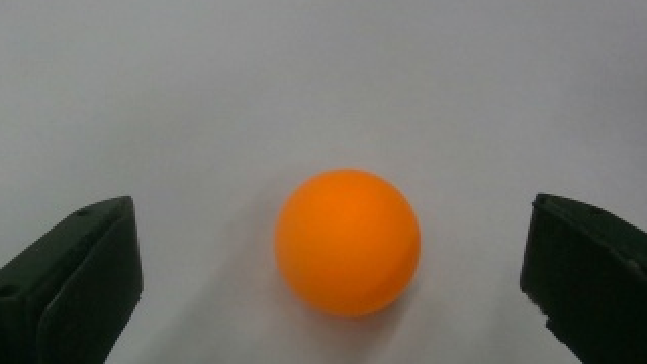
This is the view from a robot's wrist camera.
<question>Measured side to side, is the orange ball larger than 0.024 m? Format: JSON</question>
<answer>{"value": true}</answer>
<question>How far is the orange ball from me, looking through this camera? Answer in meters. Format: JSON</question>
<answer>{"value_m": 0.105}</answer>
